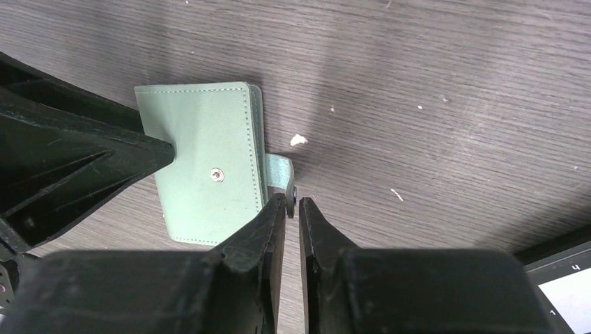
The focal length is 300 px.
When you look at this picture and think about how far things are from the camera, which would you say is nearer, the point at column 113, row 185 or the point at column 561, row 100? point at column 561, row 100
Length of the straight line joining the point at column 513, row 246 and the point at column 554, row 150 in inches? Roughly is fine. 2
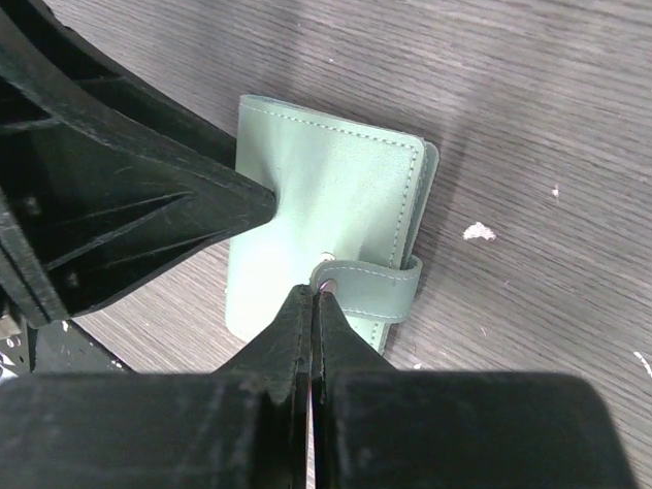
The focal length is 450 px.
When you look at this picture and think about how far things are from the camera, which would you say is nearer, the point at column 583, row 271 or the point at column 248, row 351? point at column 248, row 351
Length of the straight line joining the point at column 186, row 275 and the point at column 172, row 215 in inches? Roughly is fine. 4
